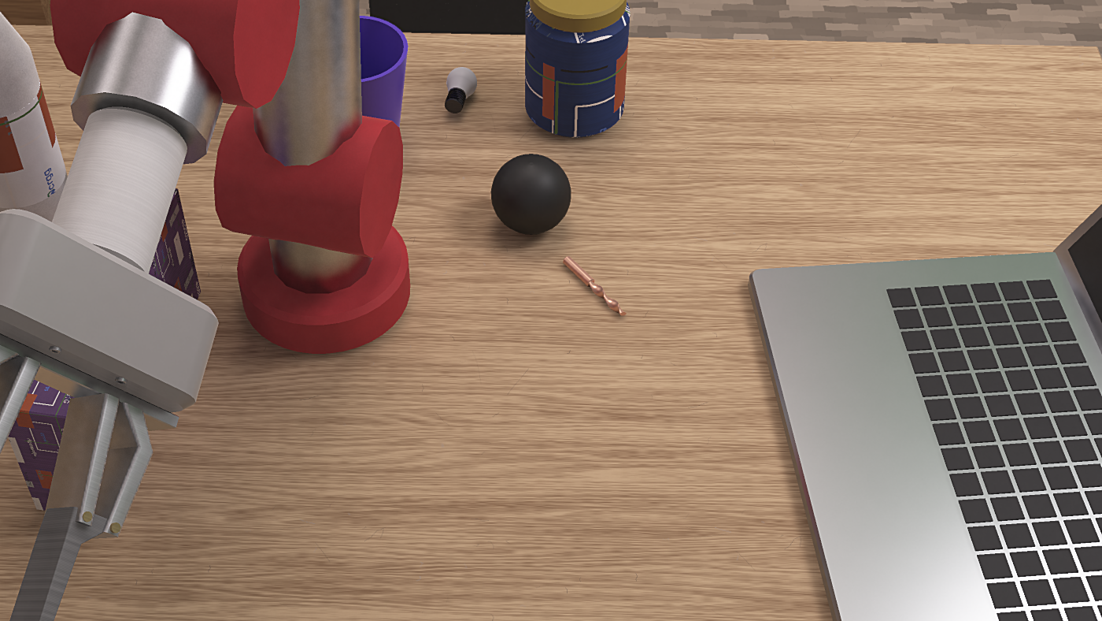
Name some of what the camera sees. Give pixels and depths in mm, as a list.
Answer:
- bulb (459,88): 1128 mm

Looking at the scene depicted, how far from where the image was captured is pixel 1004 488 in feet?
2.918

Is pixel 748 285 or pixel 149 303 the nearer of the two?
pixel 149 303

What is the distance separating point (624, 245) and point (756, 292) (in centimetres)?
10.2

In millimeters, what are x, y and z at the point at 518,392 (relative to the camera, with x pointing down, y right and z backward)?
(52, -21, -951)

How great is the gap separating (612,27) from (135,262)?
478mm

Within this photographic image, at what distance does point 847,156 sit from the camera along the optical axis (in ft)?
3.638

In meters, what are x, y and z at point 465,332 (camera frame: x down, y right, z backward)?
(0.015, -0.056, -0.985)

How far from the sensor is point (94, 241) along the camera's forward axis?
662 millimetres

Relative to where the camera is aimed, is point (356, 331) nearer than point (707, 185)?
Yes

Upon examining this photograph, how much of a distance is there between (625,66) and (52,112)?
0.428 m

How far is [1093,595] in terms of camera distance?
840mm

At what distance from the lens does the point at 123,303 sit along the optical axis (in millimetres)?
657

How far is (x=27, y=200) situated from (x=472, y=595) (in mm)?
409

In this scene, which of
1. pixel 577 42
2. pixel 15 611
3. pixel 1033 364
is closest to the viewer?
pixel 15 611

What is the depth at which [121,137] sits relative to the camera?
0.682 m

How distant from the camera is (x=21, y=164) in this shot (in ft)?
3.209

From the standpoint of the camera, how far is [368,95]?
1.043 metres
